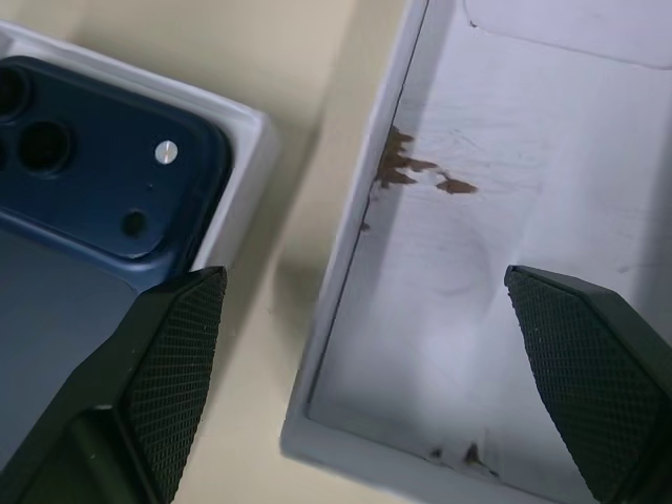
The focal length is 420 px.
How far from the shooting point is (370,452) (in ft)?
0.335

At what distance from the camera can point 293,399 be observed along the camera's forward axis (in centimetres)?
10.0

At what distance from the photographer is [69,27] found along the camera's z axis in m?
0.137

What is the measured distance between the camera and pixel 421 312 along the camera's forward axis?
0.358 ft

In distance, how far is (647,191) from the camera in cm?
10.8

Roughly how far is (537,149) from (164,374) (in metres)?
0.107

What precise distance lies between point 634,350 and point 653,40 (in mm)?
101

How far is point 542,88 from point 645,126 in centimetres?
2.9

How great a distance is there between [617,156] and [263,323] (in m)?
0.106

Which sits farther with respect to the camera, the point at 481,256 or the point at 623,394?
the point at 481,256

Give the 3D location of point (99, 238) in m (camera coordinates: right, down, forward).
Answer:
(-0.056, -0.003, 0.100)

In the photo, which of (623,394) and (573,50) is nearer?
(623,394)

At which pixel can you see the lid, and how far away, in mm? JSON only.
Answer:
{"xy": [504, 242], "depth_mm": 110}

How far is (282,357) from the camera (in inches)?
4.36

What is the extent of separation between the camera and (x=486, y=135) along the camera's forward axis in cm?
11.6

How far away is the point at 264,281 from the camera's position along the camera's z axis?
0.380 ft

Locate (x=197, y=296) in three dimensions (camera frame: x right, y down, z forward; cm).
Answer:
(-2.6, 0.9, 8.1)
